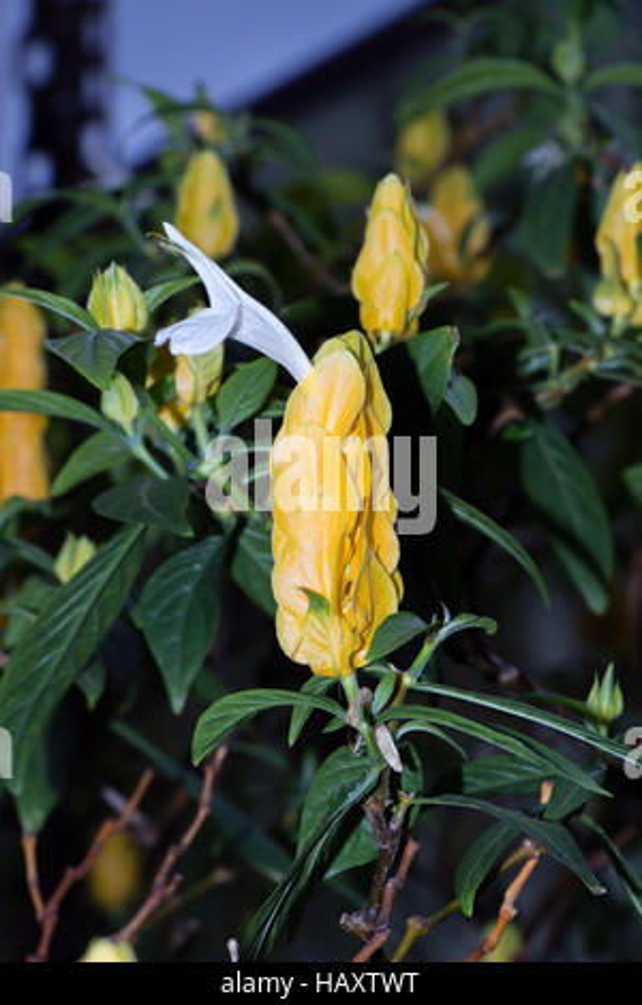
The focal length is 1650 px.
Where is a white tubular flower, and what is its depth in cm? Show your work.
Location: (230, 317)
Opposite edges: (165, 232), (304, 375)
Apparent span = sqrt((304 - 165)^2 + (375 - 232)^2) = 199 px
Real span ≈ 5.5 cm
Depth = focal length * real span / apparent span = 1650 * 5.5 / 199 = 45.6 cm
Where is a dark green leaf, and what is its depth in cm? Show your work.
Location: (533, 832)
Opposite edges: (422, 798), (604, 890)
Apparent span = sqrt((604 - 422)^2 + (890 - 798)^2) = 204 px
Real span ≈ 5.7 cm
Depth = focal length * real span / apparent span = 1650 * 5.7 / 204 = 46.1 cm
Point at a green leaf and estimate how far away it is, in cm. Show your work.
Location: (499, 740)
Opposite edges: (388, 708), (604, 792)
Apparent span = sqrt((604 - 388)^2 + (792 - 708)^2) = 232 px
Real span ≈ 6.4 cm
Depth = focal length * real span / apparent span = 1650 * 6.4 / 232 = 45.5 cm
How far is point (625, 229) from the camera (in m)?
0.632
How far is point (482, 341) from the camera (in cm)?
67.1
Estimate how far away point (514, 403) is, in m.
0.650
